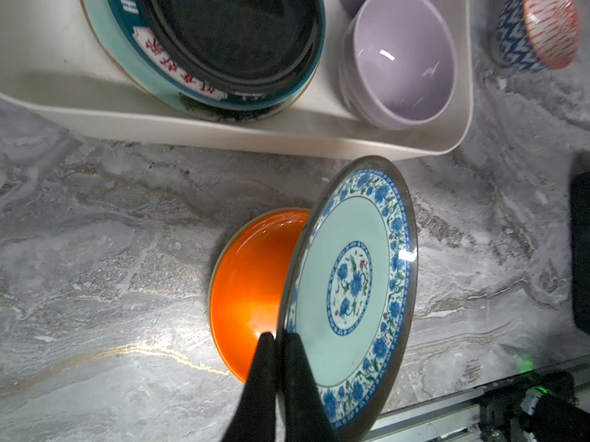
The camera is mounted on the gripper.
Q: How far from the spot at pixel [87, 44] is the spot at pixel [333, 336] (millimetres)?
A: It comes to 268mm.
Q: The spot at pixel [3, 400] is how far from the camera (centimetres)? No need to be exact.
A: The camera is 17cm from the spot at pixel [3, 400].
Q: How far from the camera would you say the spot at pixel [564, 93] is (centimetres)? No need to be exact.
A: Maybe 44cm.
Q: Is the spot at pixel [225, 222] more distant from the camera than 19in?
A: Nope
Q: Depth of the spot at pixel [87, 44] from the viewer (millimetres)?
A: 181mm, roughly.
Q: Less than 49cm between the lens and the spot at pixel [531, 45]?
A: Yep
